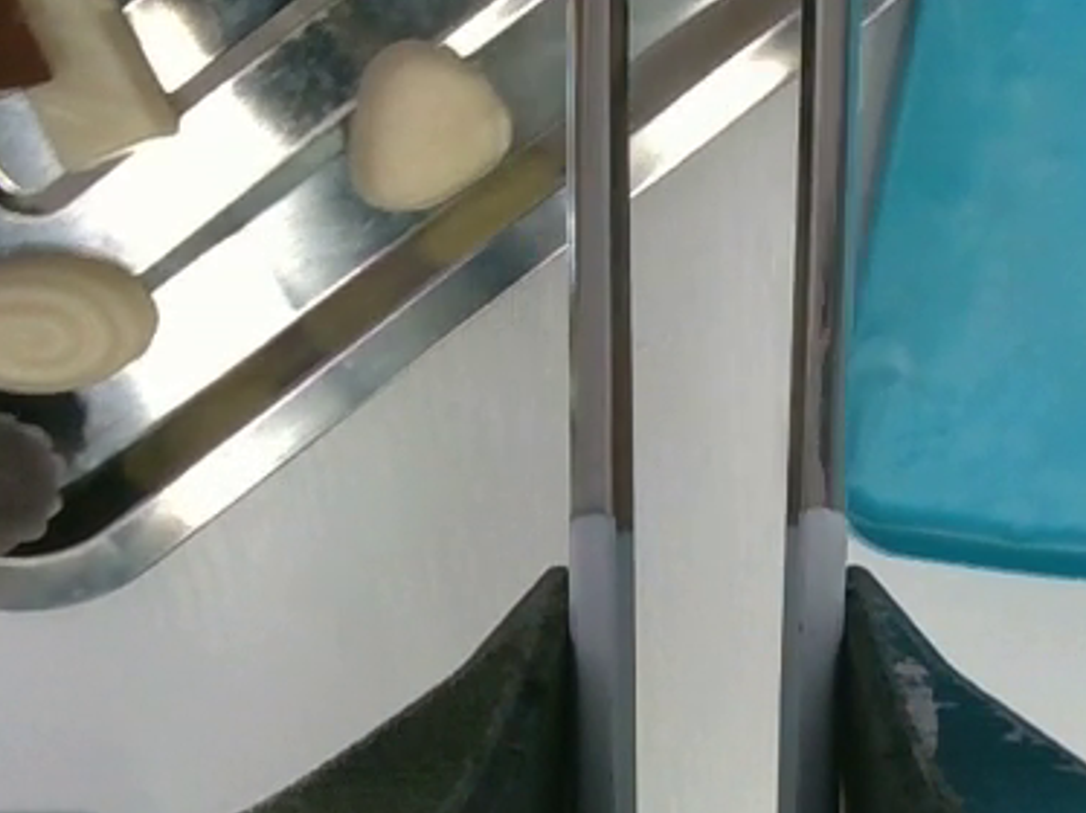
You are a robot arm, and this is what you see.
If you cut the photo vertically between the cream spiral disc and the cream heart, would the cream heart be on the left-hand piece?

No

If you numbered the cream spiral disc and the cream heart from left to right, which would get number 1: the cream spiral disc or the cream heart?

The cream spiral disc

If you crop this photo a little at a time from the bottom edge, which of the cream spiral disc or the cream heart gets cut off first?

The cream spiral disc

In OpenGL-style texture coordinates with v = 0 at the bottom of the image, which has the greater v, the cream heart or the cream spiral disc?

The cream heart

